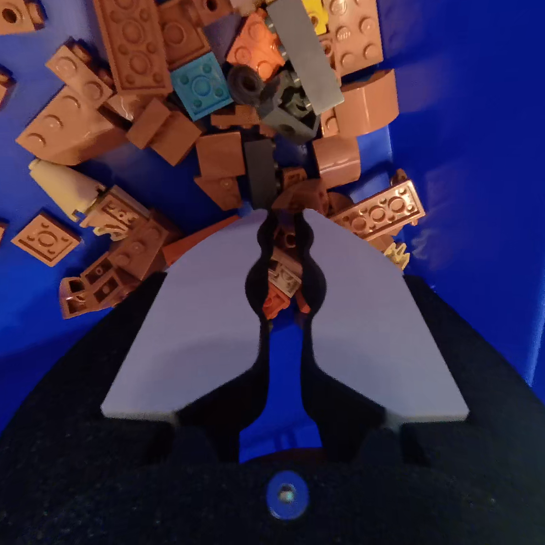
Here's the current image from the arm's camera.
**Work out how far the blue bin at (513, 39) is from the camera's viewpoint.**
6.8 cm

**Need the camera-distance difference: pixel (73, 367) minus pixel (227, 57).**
-3.6 cm

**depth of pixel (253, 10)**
9.9 cm

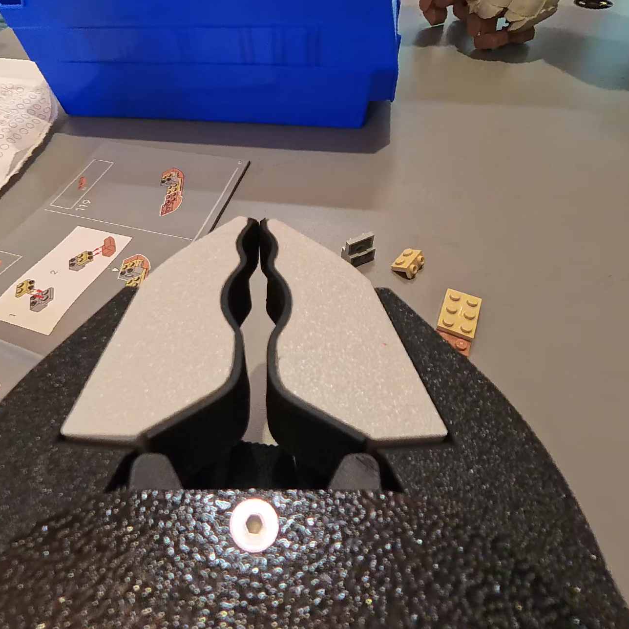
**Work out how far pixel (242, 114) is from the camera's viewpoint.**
29.2 cm

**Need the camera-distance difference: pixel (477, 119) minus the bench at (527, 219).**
5.8 cm

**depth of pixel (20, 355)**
15.5 cm

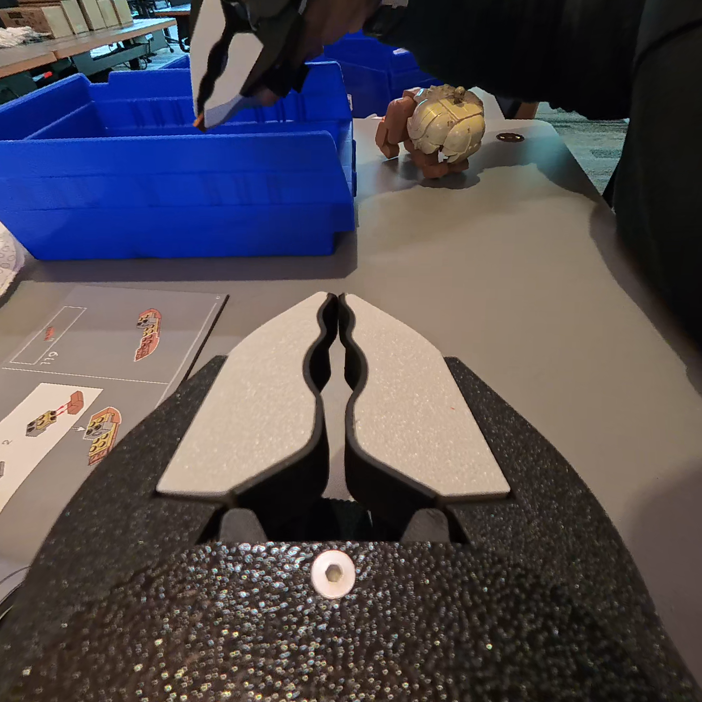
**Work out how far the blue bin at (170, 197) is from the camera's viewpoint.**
25.5 cm

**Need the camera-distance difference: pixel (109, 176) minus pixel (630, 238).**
-5.4 cm

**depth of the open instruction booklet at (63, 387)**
21.4 cm

